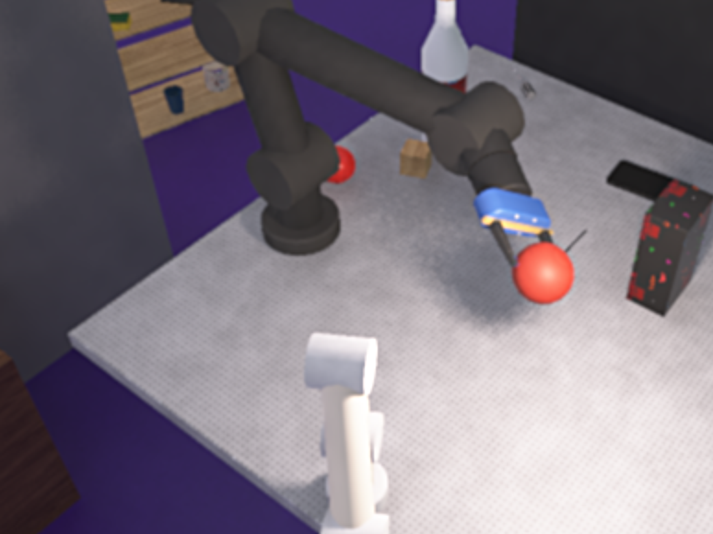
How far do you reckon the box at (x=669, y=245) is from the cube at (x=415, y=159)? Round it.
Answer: 0.5 meters.
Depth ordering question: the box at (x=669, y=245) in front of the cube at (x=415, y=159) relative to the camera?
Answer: Yep.
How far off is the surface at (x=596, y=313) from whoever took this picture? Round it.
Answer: 1.3 meters.
